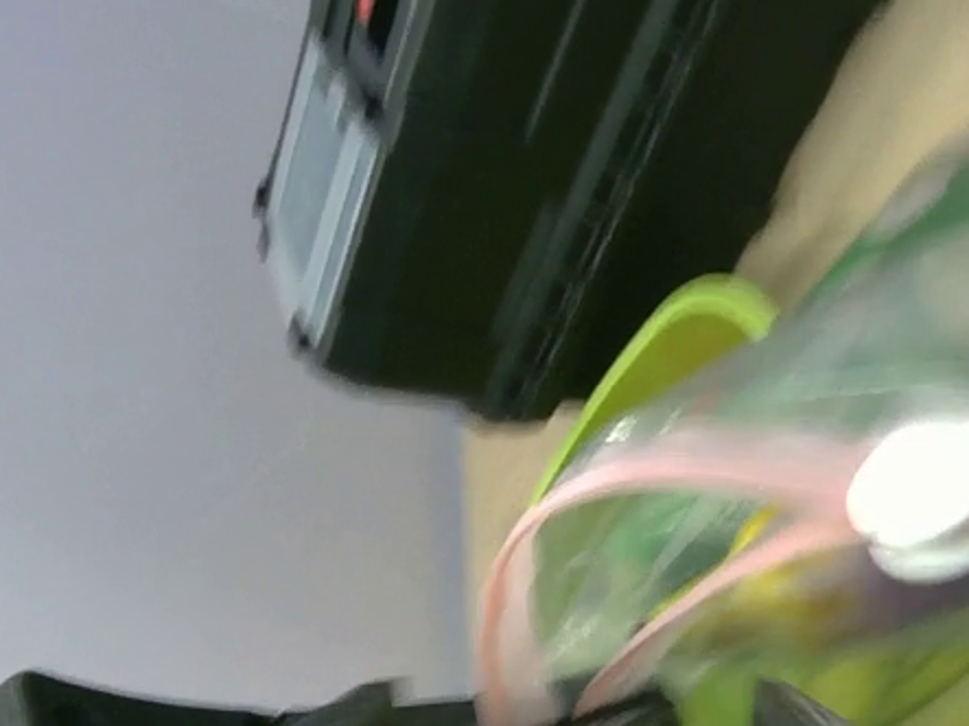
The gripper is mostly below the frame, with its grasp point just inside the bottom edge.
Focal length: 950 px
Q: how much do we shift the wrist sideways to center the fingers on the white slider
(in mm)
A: right: 44
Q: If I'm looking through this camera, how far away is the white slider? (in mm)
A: 116
